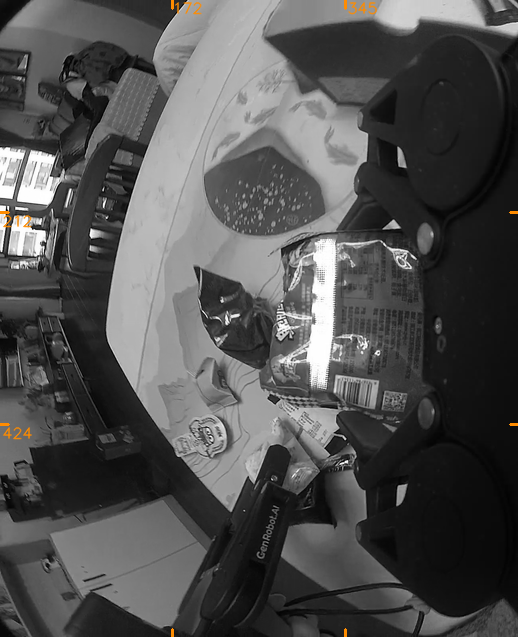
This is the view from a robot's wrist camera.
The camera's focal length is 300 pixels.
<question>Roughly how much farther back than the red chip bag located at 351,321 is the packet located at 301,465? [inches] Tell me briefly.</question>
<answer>It's 3.4 inches farther away.</answer>
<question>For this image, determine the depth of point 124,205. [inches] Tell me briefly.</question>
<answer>Close to 78.8 inches.</answer>
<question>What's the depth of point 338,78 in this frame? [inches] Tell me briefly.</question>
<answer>6.8 inches or so.</answer>
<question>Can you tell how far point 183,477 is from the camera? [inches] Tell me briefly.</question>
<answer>Depth: 64.7 inches.</answer>
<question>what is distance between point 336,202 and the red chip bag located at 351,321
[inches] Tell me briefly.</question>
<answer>Just about 6.2 inches.</answer>
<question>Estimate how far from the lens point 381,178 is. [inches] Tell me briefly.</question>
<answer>Its depth is about 2.9 inches.</answer>
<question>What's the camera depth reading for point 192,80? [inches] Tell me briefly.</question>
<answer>Somewhere near 15.1 inches.</answer>
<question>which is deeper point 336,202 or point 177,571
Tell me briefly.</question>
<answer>Probably point 177,571.</answer>
